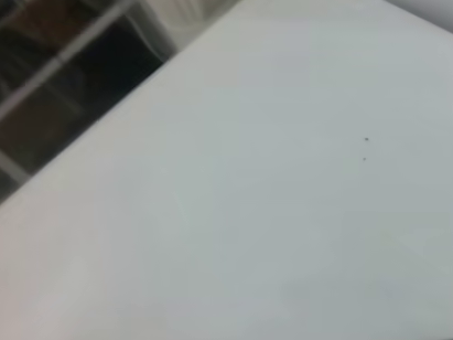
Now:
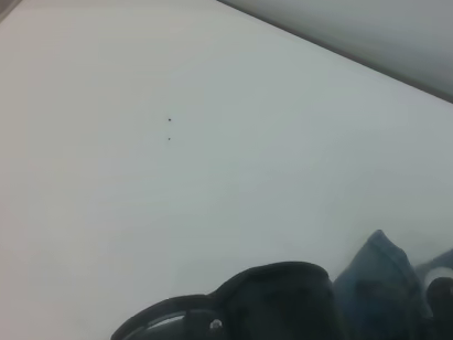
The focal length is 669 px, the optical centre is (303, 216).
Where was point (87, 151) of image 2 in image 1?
[279, 163]
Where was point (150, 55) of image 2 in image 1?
[353, 73]
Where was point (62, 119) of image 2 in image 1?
[256, 129]
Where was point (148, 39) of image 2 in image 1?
[352, 56]
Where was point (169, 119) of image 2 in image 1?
[367, 140]
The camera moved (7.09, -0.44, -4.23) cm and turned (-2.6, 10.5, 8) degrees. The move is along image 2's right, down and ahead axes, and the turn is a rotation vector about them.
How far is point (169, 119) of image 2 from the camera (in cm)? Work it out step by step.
In image 1: (367, 140)
Lens distortion: small
With the camera's turn undone = (367, 140) rotated by (2.6, -10.5, -8) degrees = (231, 109)
Shift in x = 231 − 169 = 62 px
Pixels from centre = 231 − 303 = -72 px
Depth = (focal length × move right − pixels from centre × move ahead) ÷ shift = (669 × 7.09 − (-72) × (-4.23)) ÷ 62 = (4743.21 − 304.56) ÷ 62 = 4438.65 ÷ 62 = 71.6 cm
